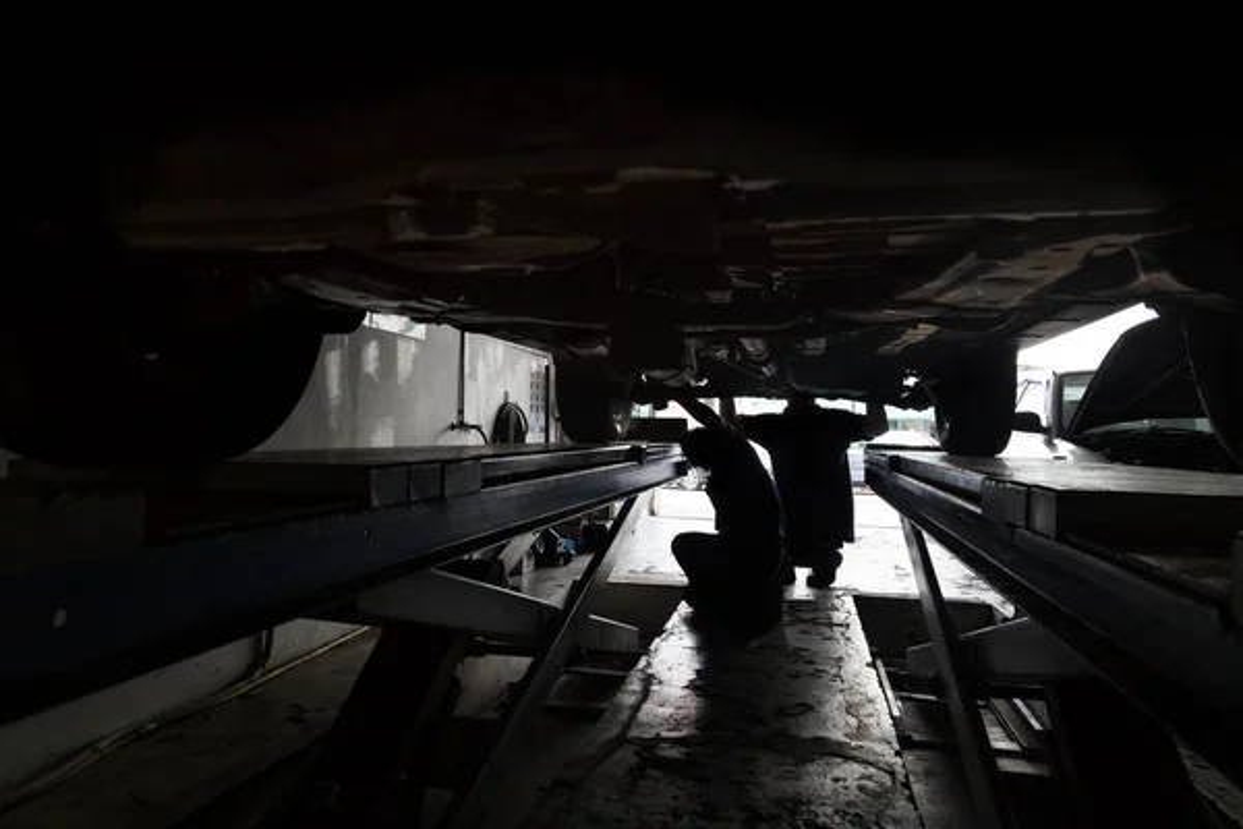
### Which lies at the greater depth: the spot at pixel <367, 148> or the steel beam @ <456, 608>? Tell me briefly.
The steel beam @ <456, 608> is further.

### Which lies at the greater depth: the spot at pixel <701, 154> or the car wheel @ <1219, 374>? Tell me briefly.
The car wheel @ <1219, 374> is further.

### What's the distance to the spot at pixel <552, 160> from the camera position? Round it. Tell me briefly.
It's 1.9 m away.

### how far away is the spot at pixel <1001, 154> from the camera in this shot
Round it. Tell me briefly.
The spot at pixel <1001, 154> sits about 1.9 m away.

### The steel beam @ <456, 608> to the spot at pixel <552, 160>, how far? Round it. Tell me briefly.
It comes to 2.0 m.

